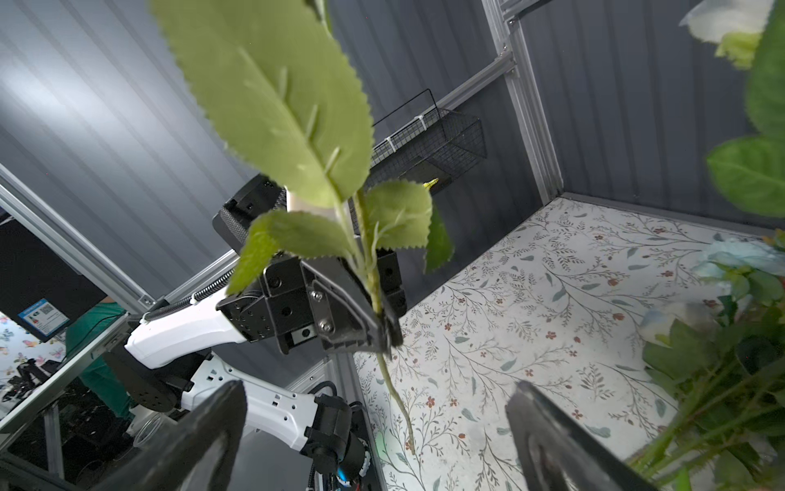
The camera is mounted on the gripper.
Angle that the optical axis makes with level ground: 26 degrees
